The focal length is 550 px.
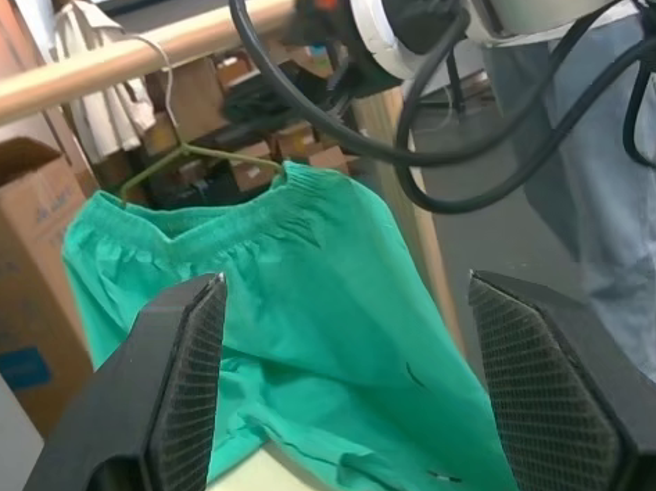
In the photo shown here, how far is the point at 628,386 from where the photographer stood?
6.8 cm

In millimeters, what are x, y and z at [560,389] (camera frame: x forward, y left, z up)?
(73, -31, -19)

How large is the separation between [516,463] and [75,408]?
68 mm

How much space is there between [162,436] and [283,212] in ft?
1.042

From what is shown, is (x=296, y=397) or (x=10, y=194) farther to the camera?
(x=10, y=194)

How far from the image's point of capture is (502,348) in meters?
0.093

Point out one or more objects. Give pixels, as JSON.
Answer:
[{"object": "wooden rail", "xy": [68, 81]}, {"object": "wire hanger", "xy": [182, 136]}, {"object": "shorts", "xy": [305, 308]}]

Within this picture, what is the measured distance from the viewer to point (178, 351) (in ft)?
0.243

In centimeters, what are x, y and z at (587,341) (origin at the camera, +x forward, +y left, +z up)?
(7.5, -3.5, -1.3)

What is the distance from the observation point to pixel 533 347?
0.081 meters

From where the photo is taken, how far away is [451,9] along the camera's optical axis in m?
0.238

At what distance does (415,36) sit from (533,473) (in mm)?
214

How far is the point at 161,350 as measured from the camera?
0.240ft

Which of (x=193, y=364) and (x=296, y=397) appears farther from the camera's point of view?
(x=296, y=397)

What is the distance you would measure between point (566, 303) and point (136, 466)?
0.065 metres

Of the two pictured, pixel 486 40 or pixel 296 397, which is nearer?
pixel 486 40

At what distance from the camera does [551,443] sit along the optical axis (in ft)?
0.248

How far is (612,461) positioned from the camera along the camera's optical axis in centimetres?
6.3
